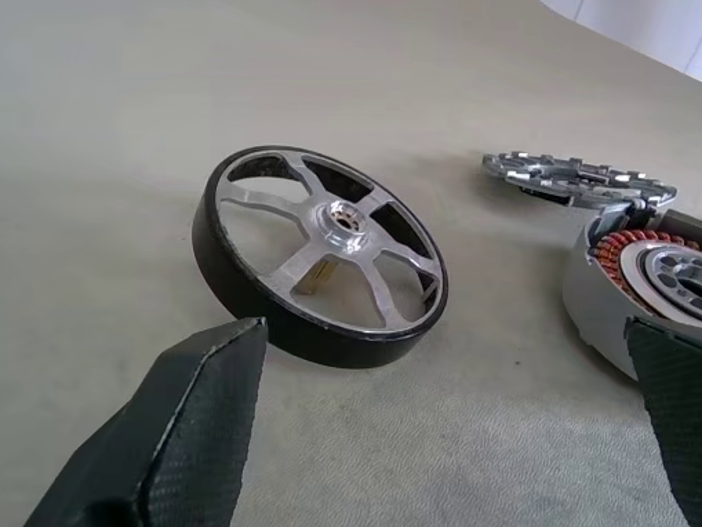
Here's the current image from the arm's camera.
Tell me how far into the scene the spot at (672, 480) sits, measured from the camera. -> around 83 millimeters
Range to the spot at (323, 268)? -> around 174 millimeters
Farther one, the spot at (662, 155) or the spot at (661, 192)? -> the spot at (662, 155)
